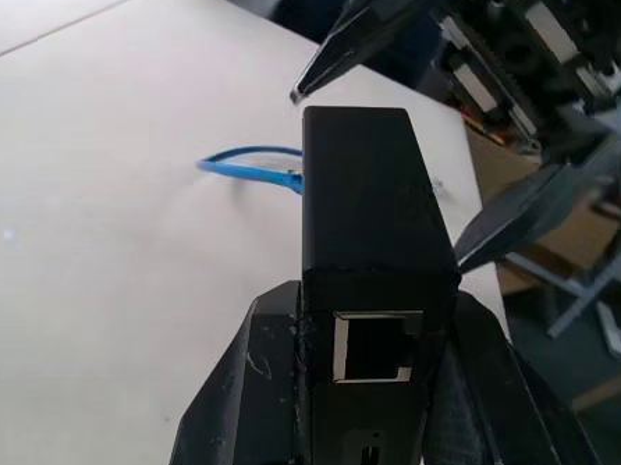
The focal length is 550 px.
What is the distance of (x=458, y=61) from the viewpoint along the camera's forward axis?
0.595 feet

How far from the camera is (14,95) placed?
339 millimetres

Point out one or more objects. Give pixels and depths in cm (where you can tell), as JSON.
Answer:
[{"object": "cable", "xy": [254, 174]}, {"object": "box", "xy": [372, 283], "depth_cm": 7.2}]

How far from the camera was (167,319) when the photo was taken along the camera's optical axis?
0.251m

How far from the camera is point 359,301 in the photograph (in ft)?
0.241

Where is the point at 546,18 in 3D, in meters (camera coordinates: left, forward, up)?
(-0.066, 0.156, 0.060)

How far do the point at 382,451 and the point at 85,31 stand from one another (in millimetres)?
453

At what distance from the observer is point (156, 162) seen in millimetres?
345

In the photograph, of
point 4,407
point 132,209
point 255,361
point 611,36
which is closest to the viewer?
point 255,361

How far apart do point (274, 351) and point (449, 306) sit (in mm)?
24

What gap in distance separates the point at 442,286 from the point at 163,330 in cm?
19.5

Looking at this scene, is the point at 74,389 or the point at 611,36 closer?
the point at 611,36

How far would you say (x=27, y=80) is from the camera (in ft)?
1.175

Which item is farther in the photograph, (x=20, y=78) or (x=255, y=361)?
(x=20, y=78)

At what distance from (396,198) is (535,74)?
0.110 meters

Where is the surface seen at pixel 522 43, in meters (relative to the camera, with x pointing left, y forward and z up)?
(-0.063, 0.165, 0.056)

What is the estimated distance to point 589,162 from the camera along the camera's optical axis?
17.2 centimetres

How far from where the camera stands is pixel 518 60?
170mm
